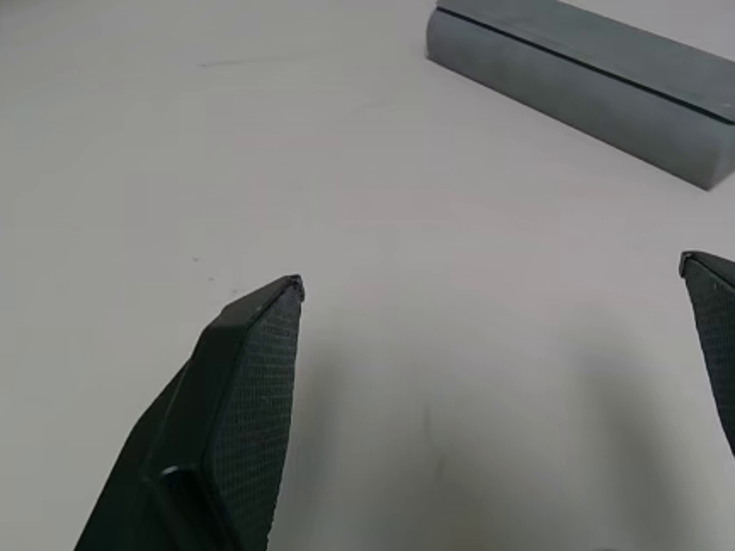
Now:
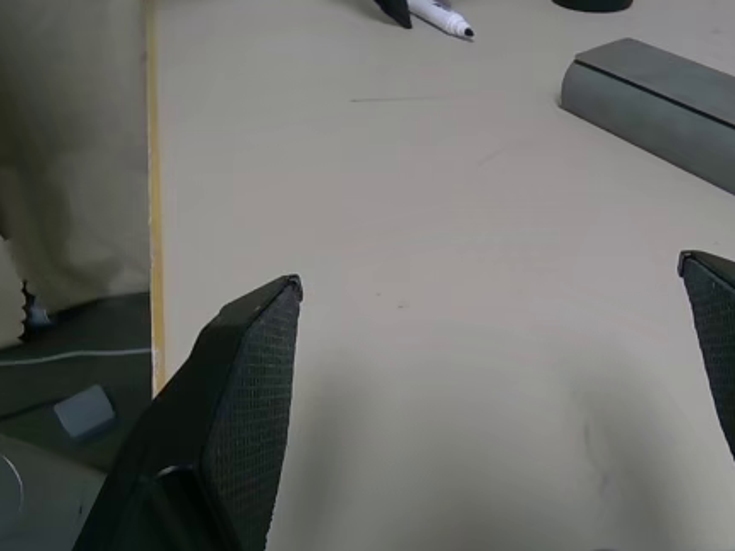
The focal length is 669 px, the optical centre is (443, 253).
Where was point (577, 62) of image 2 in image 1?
[439, 9]
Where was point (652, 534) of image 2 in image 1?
[484, 521]
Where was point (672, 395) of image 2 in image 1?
[520, 364]
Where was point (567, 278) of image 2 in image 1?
[418, 244]
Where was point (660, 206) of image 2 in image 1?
[524, 159]
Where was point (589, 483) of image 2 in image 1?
[421, 471]
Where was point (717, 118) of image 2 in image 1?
[579, 61]
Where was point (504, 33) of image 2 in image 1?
out of view
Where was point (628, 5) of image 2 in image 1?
out of view
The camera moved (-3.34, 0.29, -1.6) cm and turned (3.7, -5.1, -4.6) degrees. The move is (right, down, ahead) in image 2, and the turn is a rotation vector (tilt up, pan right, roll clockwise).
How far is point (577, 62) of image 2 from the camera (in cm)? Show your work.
Match in image 1: (439, 9)
Lens distortion: small
Corrected for the turn = (439, 9) rotated by (-3.7, 5.1, 4.6) degrees = (516, 59)
Shift in x = 516 − 577 = -61 px
Pixels from centre = 516 − 443 = 73 px
Depth = (focal length × move right − pixels from centre × move ahead) / shift = (669 × (-3.34) − 73 × (-1.6)) / (-61) = (-2234.46 − (-116.8)) / (-61) = -2117.66 / (-61) = 34.7 cm
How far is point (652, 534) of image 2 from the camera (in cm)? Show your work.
Match in image 1: (484, 521)
Lens distortion: small
Corrected for the turn = (484, 521) rotated by (-3.7, 5.1, 4.6) degrees = (522, 580)
Shift in x = 522 − 652 = -130 px
Pixels from centre = 522 − 443 = 79 px
Depth = (focal length × move right − pixels from centre × move ahead) / shift = (669 × (-3.34) − 79 × (-1.6)) / (-130) = (-2234.46 − (-126.4)) / (-130) = -2108.06 / (-130) = 16.2 cm
